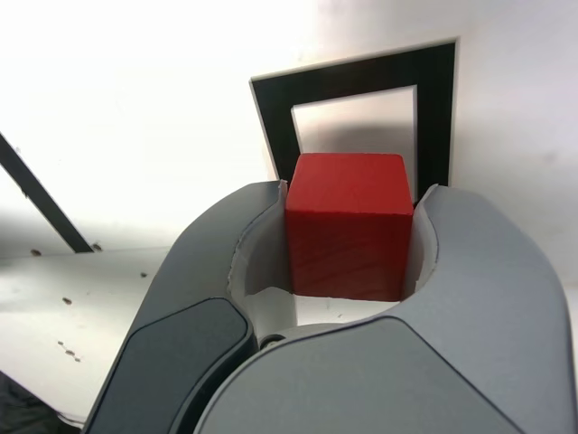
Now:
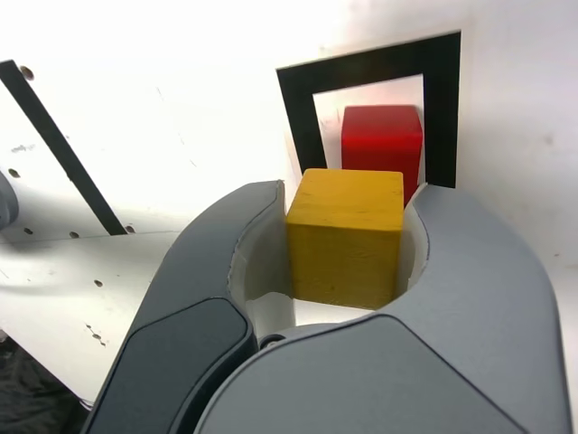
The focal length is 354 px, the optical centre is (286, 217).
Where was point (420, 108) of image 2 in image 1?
[411, 122]
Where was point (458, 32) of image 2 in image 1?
[453, 41]
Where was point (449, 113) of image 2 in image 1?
[443, 128]
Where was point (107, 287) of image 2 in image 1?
[76, 305]
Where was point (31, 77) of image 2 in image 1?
out of view
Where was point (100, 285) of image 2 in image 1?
[69, 303]
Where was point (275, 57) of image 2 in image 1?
[248, 65]
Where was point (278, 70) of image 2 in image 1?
[253, 81]
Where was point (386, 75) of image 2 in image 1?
[373, 86]
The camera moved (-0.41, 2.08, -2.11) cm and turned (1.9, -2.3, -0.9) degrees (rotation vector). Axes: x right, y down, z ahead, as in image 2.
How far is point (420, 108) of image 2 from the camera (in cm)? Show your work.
Match in image 1: (411, 122)
Lens distortion: small
With the camera's turn undone = (411, 122) rotated by (-1.9, 2.3, 0.9) degrees = (428, 135)
Shift in y = 135 - 108 = 27 px
Pixels from centre = 135 - 217 = -82 px
Depth = (focal length * move down - pixels from centre * move ahead) / shift = (354 * 2.08 - (-82) * (-2.11)) / 27 = (736.32 - 173.02) / 27 = 563.3 / 27 = 20.9 cm
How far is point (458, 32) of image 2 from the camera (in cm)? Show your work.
Match in image 1: (453, 41)
Lens distortion: small
With the camera's turn undone = (453, 41) rotated by (-1.9, 2.3, 0.9) degrees = (471, 55)
Shift in y = 55 - 32 = 23 px
Pixels from centre = 55 - 217 = -162 px
Depth = (focal length * move down - pixels from centre * move ahead) / shift = (354 * 2.08 - (-162) * (-2.11)) / 23 = (736.32 - 341.82) / 23 = 394.5 / 23 = 17.2 cm
